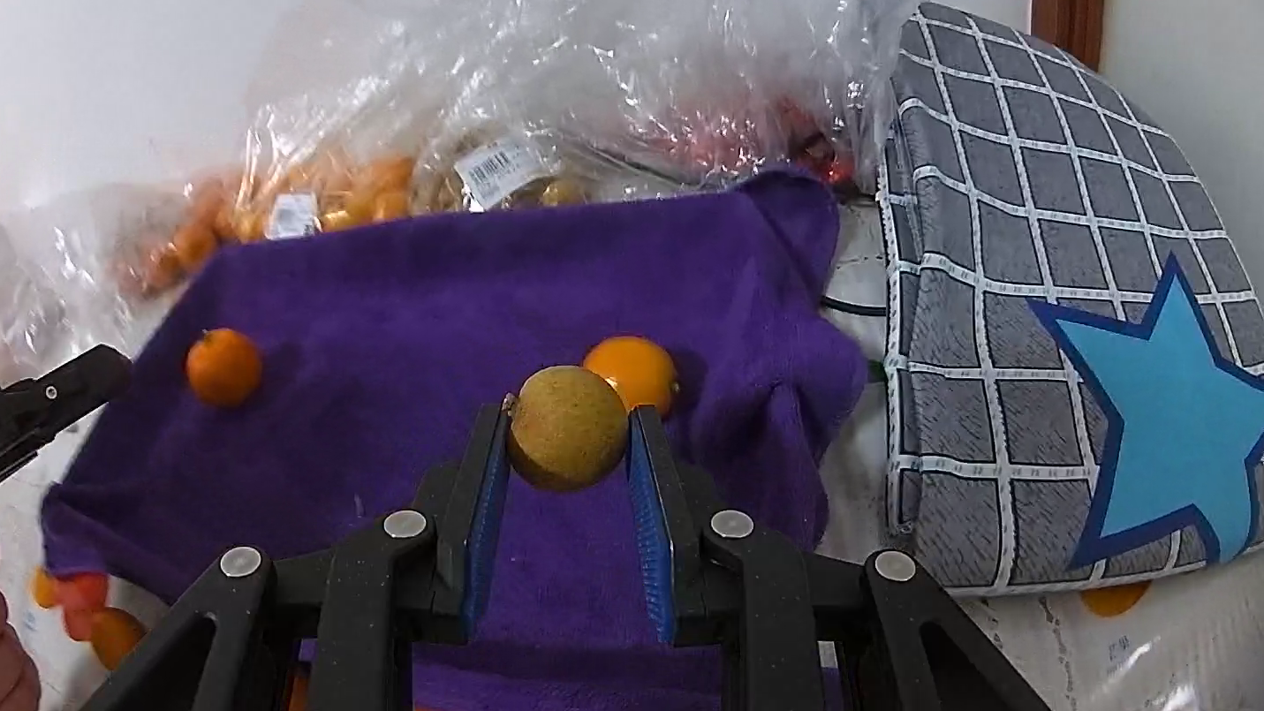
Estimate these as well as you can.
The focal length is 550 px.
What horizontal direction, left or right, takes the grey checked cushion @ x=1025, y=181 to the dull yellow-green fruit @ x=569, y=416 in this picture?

left

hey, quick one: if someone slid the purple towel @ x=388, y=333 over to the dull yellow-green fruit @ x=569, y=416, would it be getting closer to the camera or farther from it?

closer

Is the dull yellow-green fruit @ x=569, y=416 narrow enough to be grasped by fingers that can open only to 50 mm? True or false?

true

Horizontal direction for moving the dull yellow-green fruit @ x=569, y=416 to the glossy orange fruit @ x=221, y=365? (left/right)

left

